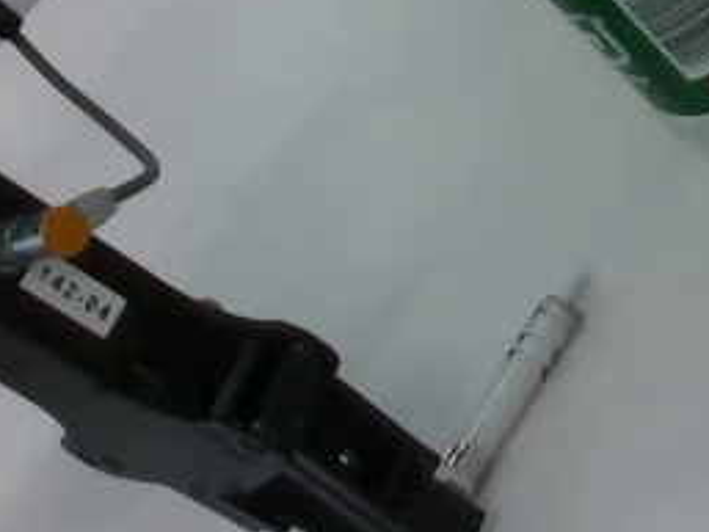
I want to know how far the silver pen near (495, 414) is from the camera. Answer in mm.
412 mm.
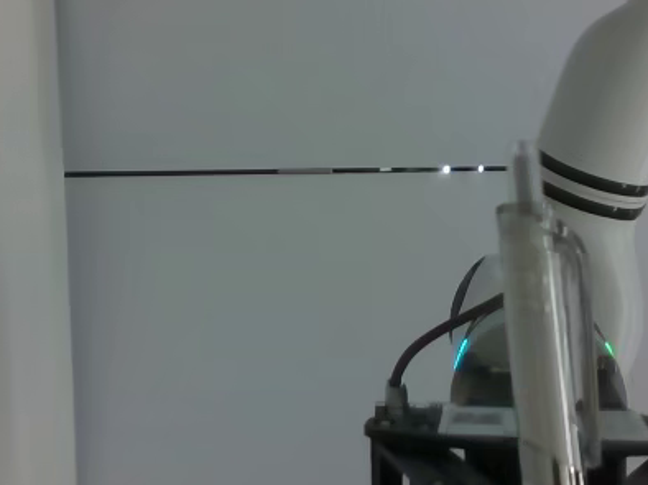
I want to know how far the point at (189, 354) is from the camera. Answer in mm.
839 mm.
